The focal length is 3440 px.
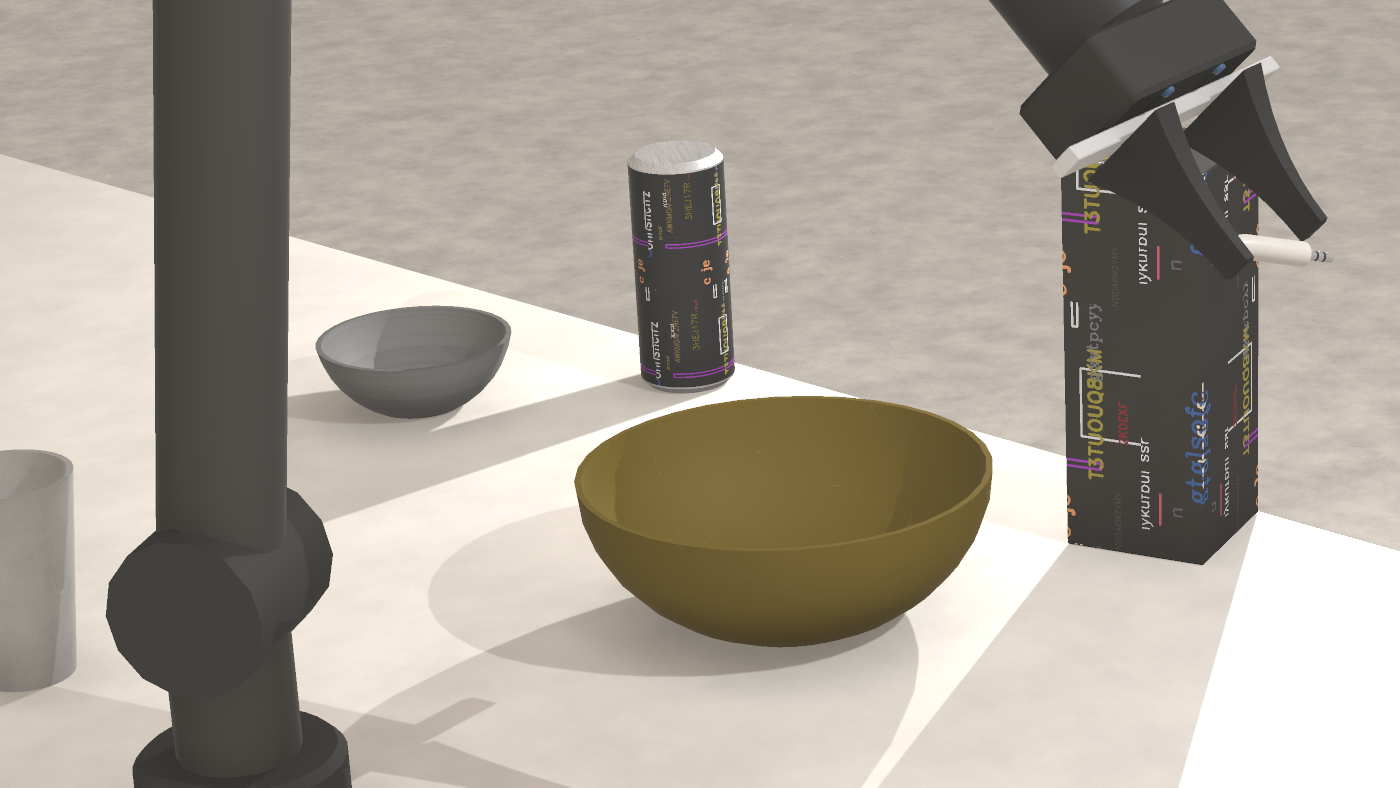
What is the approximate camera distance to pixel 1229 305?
5.393 feet

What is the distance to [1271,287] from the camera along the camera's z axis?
14.180ft

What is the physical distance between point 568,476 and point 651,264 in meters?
0.149

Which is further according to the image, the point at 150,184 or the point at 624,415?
the point at 150,184

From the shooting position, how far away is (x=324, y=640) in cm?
163.2

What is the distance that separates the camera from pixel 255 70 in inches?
51.76

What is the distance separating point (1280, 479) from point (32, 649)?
7.647ft

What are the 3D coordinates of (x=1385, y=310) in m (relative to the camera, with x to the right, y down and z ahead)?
(0.841, -0.102, 4.218)

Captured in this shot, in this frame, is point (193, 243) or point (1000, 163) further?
point (1000, 163)

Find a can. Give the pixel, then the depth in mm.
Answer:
[681, 266], 1894 mm

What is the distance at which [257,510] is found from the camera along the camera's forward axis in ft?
4.545

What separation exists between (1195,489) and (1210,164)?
158 millimetres

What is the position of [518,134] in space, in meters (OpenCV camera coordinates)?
(-0.273, -0.391, 5.174)

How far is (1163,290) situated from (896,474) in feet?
0.536

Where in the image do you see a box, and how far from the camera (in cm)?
[1157,375], 163.7 cm

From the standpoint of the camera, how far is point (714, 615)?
1.552 metres

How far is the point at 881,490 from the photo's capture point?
1.686m

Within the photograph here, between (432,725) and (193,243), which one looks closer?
(193,243)

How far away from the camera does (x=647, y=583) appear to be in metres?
1.560
